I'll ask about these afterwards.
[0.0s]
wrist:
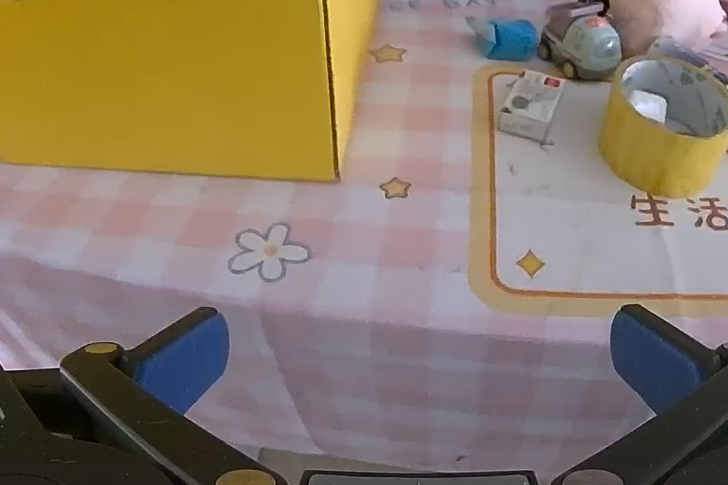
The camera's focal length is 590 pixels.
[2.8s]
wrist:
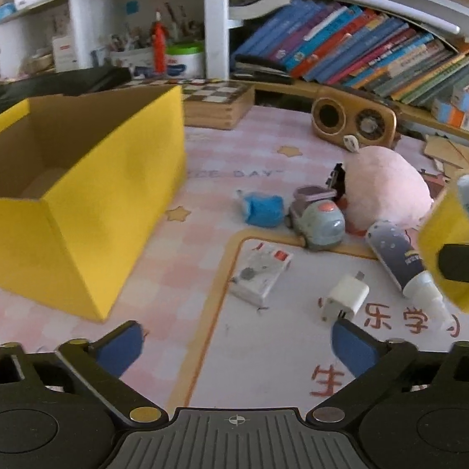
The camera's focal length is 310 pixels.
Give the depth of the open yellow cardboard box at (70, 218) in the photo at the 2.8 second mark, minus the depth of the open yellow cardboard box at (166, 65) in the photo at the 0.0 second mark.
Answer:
-0.102 m
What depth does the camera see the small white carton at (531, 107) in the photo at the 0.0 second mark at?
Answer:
0.357 m
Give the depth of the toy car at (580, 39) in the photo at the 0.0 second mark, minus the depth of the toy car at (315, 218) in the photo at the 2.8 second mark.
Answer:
0.124 m
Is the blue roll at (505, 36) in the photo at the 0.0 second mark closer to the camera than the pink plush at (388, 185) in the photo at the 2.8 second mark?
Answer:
No
